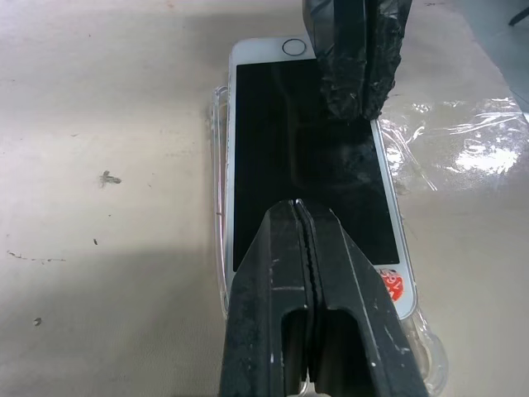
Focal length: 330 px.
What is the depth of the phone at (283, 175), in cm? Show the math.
Real size ≈ 5.7 cm
Edges: (225, 174), (390, 178)
Size in pixels = √((390 - 225)² + (178 - 174)²) = 165 px
Distance = focal length · real size / size in pixels = 330 · 5.7 / 165 = 11.4 cm
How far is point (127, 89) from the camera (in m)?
0.137
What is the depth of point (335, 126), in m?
0.119
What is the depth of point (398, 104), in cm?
13.9
